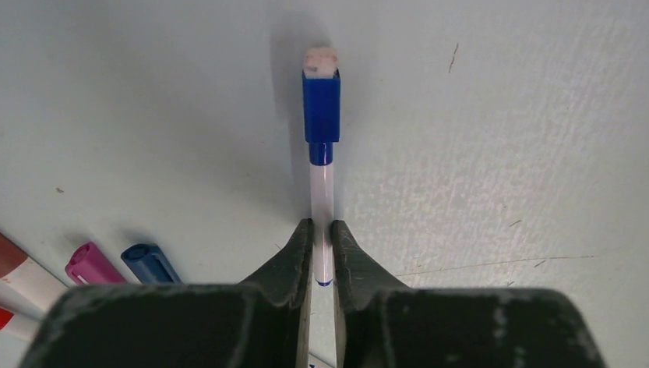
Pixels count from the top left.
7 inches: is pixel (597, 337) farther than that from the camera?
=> yes
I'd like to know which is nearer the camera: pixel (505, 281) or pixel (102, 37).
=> pixel (102, 37)
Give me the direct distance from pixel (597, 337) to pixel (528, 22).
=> 9.0 inches
